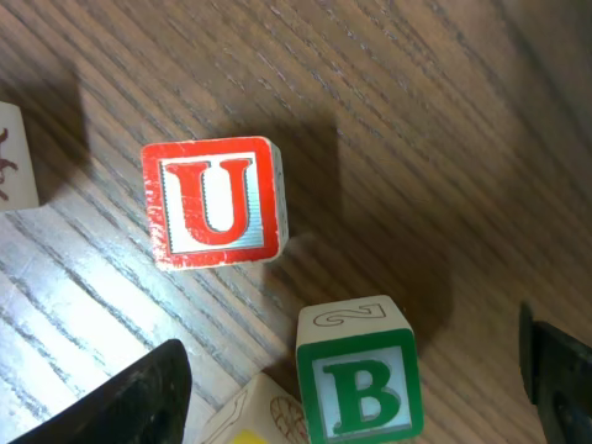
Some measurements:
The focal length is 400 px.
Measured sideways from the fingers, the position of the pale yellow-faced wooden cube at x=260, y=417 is 0.9 in to the left.
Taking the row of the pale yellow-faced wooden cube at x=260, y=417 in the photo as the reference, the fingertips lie above it.
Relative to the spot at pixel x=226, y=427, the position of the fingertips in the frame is higher.
